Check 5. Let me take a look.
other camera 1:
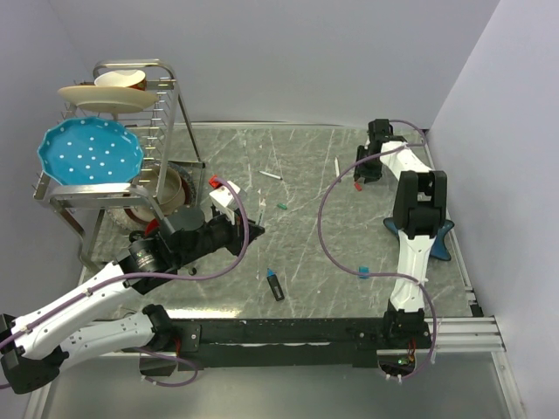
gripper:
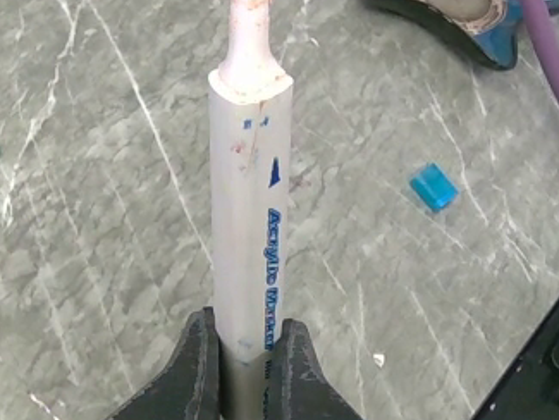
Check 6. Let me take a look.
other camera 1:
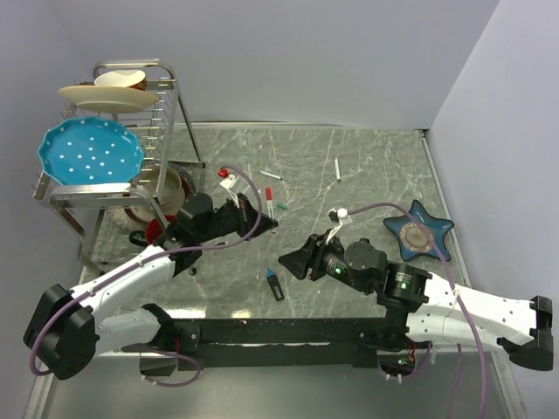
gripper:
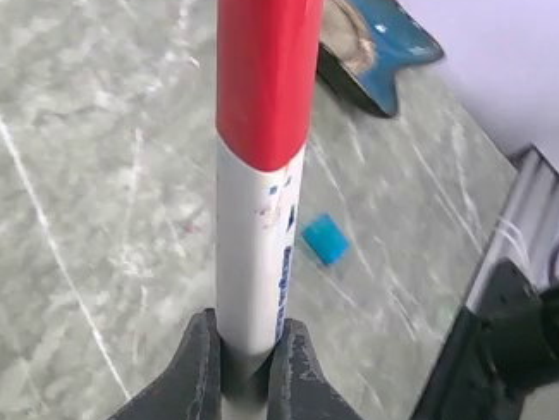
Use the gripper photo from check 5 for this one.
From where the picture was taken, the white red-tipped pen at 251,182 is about 102mm away.
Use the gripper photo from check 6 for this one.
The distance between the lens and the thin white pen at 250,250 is 105mm.
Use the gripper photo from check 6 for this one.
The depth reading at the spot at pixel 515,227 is 643mm.
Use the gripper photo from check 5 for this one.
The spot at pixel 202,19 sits 537mm from the camera.
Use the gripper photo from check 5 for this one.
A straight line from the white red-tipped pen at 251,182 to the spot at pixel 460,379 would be 396mm long.
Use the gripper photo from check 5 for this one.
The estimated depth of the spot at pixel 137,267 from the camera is 432mm.
